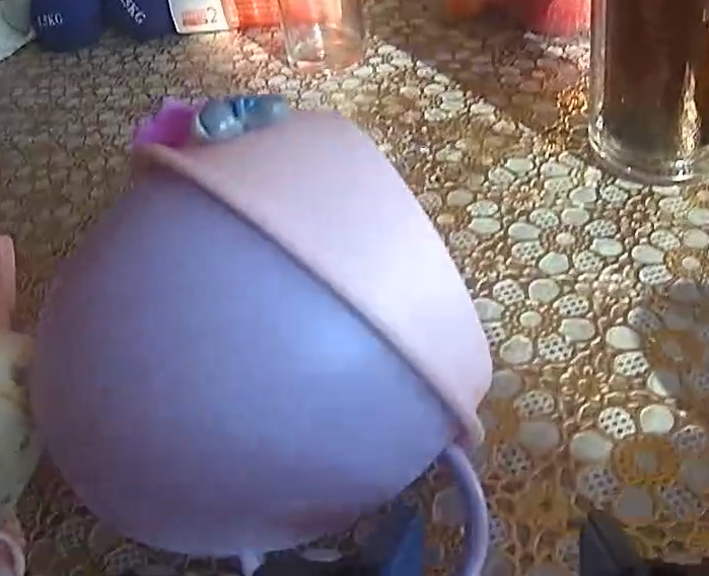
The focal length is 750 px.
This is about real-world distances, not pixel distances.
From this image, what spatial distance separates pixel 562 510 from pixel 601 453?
0.075ft

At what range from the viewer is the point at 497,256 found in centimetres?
28.4

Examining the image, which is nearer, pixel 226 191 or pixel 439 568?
pixel 226 191

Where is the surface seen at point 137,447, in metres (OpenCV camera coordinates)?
(-0.042, 0.029, 0.137)

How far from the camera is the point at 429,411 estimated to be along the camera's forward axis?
14.4 centimetres

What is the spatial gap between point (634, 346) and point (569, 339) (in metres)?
0.022

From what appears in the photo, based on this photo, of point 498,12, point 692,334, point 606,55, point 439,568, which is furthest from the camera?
point 498,12

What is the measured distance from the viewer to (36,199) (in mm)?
389

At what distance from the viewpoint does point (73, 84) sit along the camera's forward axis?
0.507 m

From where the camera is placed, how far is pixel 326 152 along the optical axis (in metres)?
0.145

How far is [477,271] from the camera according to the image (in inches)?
10.98

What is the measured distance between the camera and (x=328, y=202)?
5.38 inches

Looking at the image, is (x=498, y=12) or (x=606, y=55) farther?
(x=498, y=12)

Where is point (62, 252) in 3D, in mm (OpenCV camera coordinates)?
(-140, -19, 342)

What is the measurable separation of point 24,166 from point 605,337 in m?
0.349

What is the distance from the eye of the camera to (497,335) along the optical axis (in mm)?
252

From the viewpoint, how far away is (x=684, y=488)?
0.193 meters

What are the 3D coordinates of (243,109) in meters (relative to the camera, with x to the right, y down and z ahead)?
(-0.025, -0.040, 0.165)

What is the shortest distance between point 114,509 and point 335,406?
58 millimetres

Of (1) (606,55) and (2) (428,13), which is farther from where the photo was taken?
(2) (428,13)

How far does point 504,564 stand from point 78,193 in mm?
296

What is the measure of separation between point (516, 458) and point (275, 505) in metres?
0.096

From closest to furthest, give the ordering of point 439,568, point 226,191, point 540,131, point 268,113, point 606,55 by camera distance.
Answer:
point 226,191 → point 268,113 → point 439,568 → point 606,55 → point 540,131
